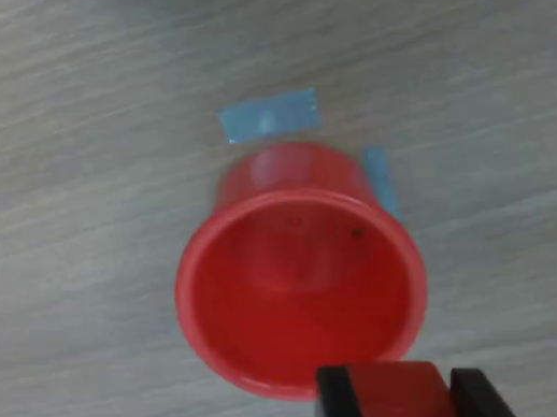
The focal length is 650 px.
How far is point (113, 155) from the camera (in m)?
0.307
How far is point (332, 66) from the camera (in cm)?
28.8
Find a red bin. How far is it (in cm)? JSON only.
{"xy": [302, 278], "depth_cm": 32.0}
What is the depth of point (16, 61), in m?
0.290
